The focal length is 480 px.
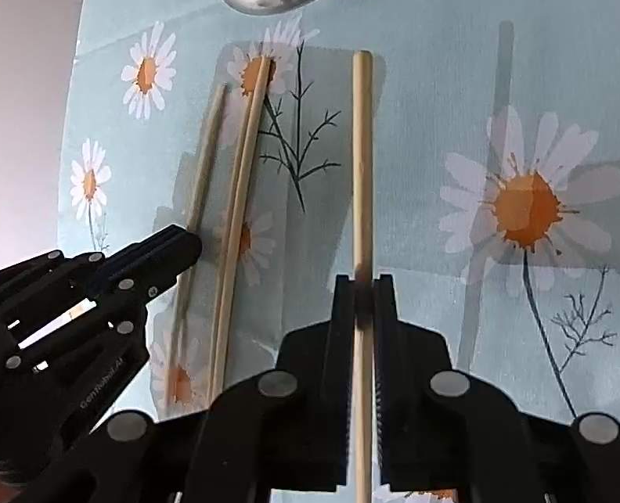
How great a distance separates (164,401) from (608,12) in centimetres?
29.7

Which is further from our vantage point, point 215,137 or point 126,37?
point 126,37

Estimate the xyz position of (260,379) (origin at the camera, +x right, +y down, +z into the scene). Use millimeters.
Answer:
(-9, 23, 85)

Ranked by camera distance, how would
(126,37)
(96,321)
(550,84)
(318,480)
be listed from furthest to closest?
(126,37) > (96,321) > (550,84) > (318,480)

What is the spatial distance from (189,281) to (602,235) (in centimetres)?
19.7

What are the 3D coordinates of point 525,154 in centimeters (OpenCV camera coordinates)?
(6.9, -3.0, 14.1)

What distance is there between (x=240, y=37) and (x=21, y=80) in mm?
1266

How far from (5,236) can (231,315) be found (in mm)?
1250

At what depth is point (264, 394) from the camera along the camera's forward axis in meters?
0.080

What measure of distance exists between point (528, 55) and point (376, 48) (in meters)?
0.060

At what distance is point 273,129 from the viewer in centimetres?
20.7

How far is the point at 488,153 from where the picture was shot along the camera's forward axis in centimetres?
14.9

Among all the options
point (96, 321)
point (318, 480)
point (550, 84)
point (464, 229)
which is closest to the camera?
point (318, 480)

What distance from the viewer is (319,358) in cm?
9.1

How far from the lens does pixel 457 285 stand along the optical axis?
160mm

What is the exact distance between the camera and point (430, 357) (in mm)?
91

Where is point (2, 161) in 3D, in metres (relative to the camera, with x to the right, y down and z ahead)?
(-0.871, -0.212, 1.135)

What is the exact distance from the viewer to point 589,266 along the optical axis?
131 mm

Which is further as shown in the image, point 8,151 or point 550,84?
point 8,151

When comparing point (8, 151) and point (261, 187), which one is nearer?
point (261, 187)

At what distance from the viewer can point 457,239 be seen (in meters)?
0.159

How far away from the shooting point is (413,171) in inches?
6.57

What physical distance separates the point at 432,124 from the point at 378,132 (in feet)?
0.073
